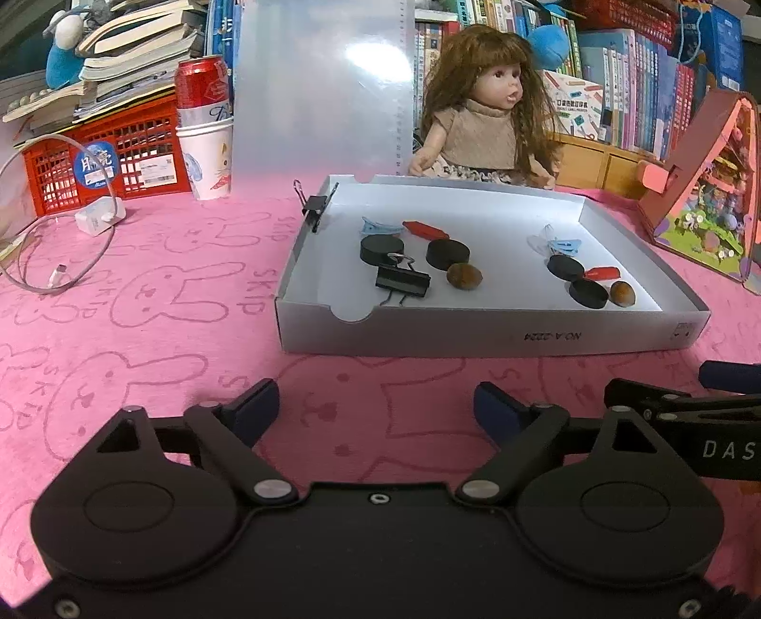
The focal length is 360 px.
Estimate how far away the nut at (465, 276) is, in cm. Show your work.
Real size ≈ 2.6 cm
Edges: (446, 276), (482, 276)
Size in pixels = 482 − 446 = 36 px
Depth = focal length × real size / size in pixels = 360 × 2.6 / 36 = 26.0 cm
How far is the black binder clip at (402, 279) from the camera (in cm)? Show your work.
Real size ≈ 3.5 cm
Edges: (376, 279), (430, 279)
Size in pixels = 430 − 376 = 54 px
Depth = focal length × real size / size in pixels = 360 × 3.5 / 54 = 23.3 cm
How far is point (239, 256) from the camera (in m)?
0.277
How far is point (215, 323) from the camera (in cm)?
20.7
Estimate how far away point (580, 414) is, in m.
0.159
